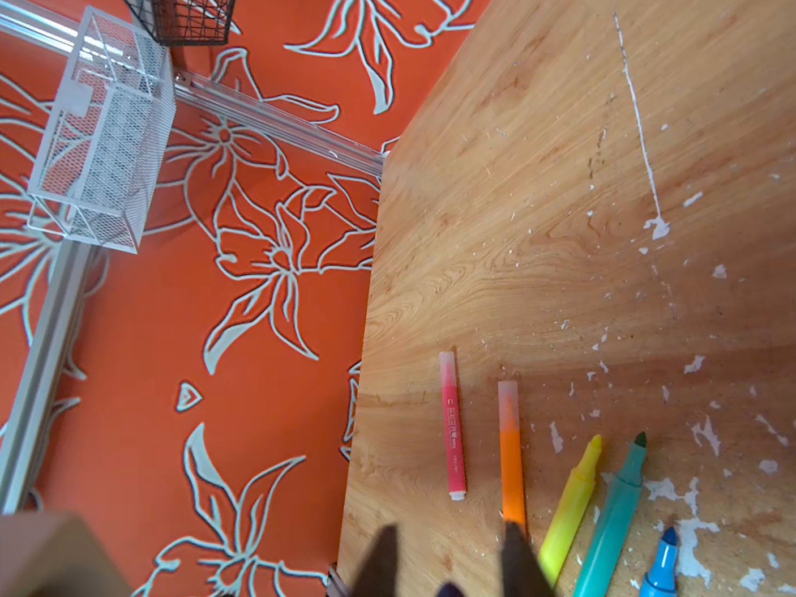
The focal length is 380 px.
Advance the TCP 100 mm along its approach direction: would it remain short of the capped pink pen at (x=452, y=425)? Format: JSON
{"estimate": true}

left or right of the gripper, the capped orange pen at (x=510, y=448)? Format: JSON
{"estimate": "right"}

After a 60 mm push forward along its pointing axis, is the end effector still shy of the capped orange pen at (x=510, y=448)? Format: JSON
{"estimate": true}

